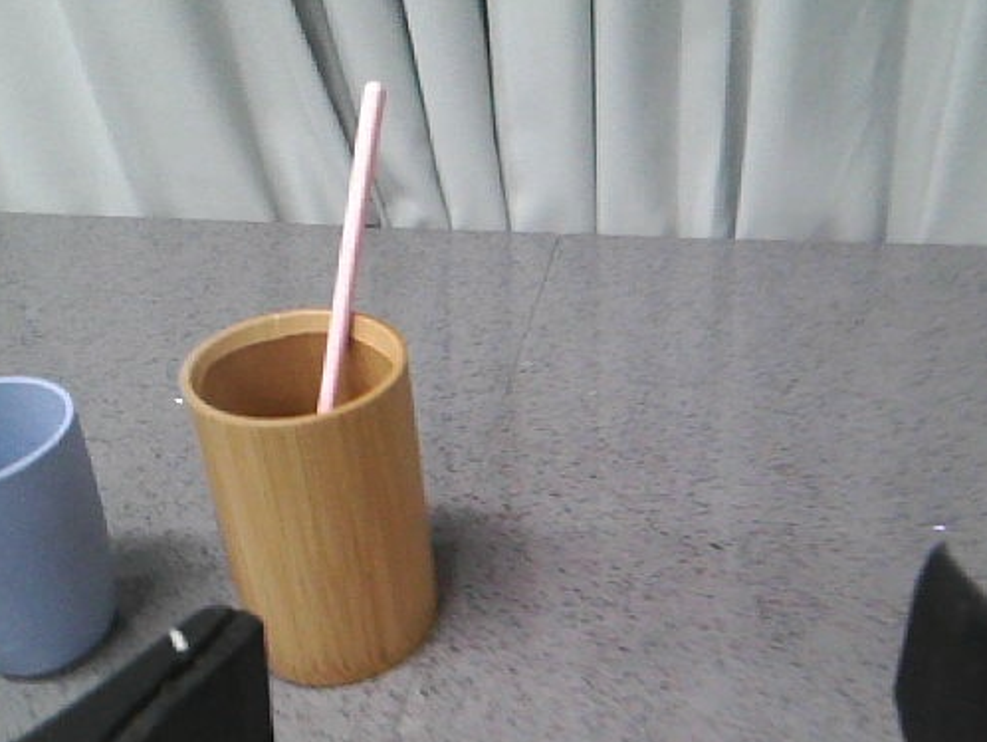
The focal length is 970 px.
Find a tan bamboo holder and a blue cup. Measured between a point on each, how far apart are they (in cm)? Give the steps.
Tan bamboo holder: pixel (316, 493), depth ≈ 34.6 cm
Blue cup: pixel (20, 548), depth ≈ 36.6 cm
Offset across the image ≈ 11.6 cm
Depth offset = 36.6 − 34.6 = 2.0 cm
Straight-line distance = √(offset across the image² + depth offset²) = √(11.6² + 2.0²) = 11.8 cm
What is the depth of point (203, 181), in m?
0.801
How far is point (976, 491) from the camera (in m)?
0.493
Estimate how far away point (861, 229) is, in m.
0.750
